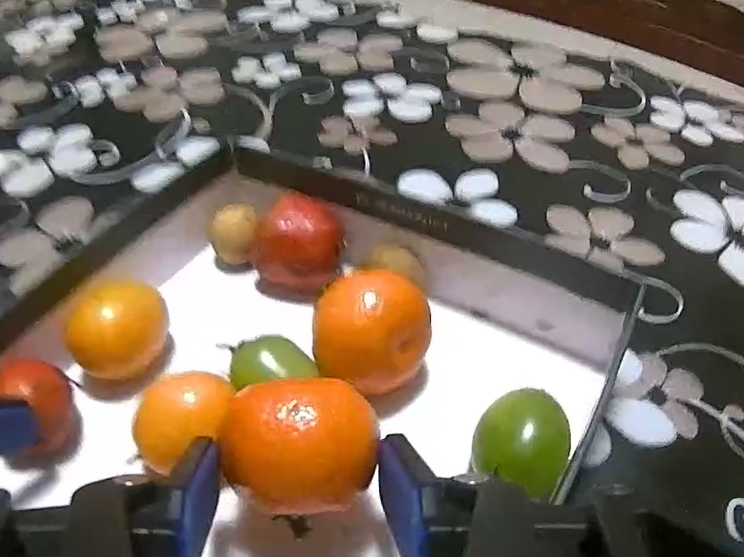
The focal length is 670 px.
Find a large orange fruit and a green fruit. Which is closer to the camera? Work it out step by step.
Large orange fruit: at (296, 443), depth: about 13.3 cm
Green fruit: at (266, 358), depth: about 20.1 cm
Comparison: 13.3 < 20.1
Closer: large orange fruit
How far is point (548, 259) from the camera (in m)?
0.209
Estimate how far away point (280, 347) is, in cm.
20.4
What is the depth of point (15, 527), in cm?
8.1
